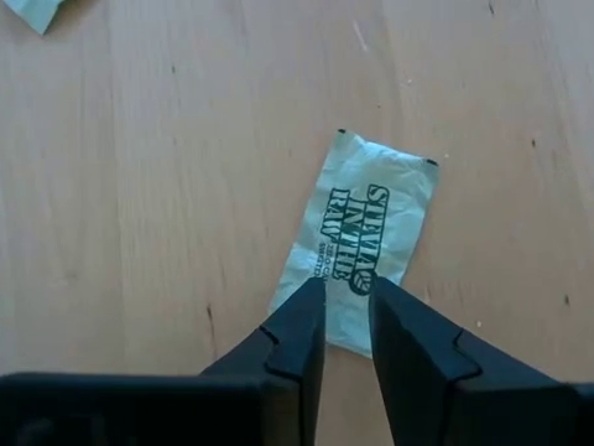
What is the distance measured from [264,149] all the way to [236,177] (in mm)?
12

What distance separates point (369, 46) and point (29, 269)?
130 millimetres

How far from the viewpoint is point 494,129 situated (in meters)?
0.12

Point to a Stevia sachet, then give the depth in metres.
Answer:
(365, 238), 0.120 metres

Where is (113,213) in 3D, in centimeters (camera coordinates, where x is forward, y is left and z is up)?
(12.7, 5.8, 0.3)

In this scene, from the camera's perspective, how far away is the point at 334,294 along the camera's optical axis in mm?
117

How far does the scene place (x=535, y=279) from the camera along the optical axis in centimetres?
11.5

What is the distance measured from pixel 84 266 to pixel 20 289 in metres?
0.02

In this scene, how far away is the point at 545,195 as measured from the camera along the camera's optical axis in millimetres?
119

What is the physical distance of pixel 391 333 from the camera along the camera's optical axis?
0.08m

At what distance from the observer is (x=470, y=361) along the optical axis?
6.1cm

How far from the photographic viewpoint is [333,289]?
118mm

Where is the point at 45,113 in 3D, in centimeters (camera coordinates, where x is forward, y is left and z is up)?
(13.4, 8.5, 3.7)

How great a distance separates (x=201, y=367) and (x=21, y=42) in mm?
128

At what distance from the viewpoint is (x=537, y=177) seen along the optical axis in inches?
4.72
